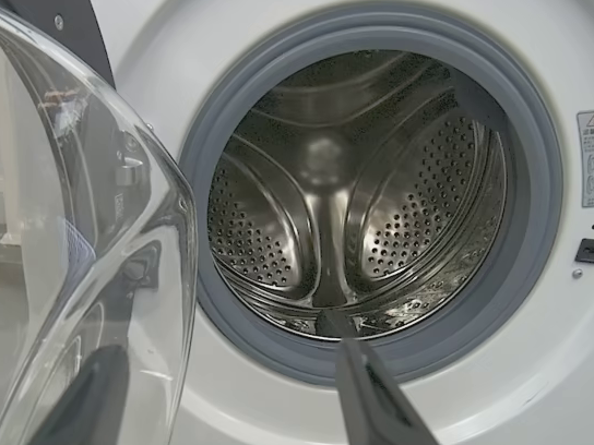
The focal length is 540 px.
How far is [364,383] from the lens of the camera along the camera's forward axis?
0.310 ft

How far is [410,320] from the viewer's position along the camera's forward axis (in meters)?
0.55

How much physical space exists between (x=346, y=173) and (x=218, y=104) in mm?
350

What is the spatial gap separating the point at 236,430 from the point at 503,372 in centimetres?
25.0

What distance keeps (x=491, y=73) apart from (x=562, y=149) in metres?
0.09

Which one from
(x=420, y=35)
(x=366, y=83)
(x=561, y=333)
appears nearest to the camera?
(x=420, y=35)

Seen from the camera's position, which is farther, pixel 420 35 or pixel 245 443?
pixel 245 443

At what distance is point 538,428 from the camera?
1.669 feet

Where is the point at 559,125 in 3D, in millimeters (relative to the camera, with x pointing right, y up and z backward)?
(196, 72, -435)

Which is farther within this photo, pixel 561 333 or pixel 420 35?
pixel 561 333

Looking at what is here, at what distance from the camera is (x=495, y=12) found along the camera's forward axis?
1.315 ft

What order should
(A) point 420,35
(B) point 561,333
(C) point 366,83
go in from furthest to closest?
(C) point 366,83, (B) point 561,333, (A) point 420,35

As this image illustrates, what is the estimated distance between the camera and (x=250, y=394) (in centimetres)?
49.4

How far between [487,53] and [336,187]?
35.4 cm

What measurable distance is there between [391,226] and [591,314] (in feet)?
0.94

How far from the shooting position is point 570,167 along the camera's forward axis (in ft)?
1.47

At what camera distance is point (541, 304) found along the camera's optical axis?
1.598 feet

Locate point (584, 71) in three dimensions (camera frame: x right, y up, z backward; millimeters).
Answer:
(205, 108, -418)

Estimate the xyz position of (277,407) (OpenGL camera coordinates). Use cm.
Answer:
(-1.8, -17.4, -50.3)

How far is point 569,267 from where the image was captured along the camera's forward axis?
0.48 metres

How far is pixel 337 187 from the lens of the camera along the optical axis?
74.3 cm

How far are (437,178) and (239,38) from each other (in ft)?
1.26
